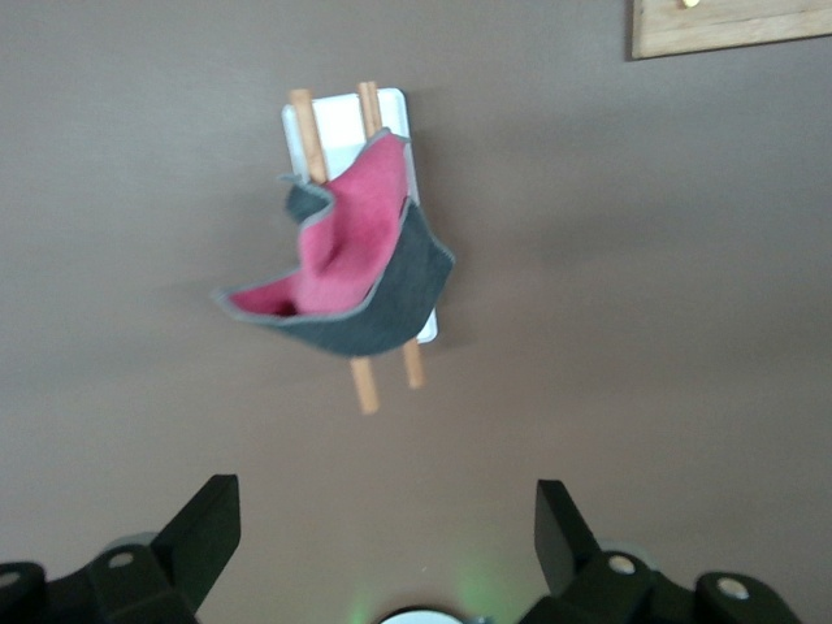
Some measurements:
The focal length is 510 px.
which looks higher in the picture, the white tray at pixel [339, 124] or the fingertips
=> The white tray at pixel [339, 124].
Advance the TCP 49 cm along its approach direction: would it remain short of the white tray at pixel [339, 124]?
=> No.
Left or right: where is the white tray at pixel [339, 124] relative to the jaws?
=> Left.
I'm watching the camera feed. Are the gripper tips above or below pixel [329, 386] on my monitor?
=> Below.
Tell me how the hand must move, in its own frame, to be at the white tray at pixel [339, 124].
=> 6.1 cm to the left; 20.8 cm up; 29.8 cm forward.
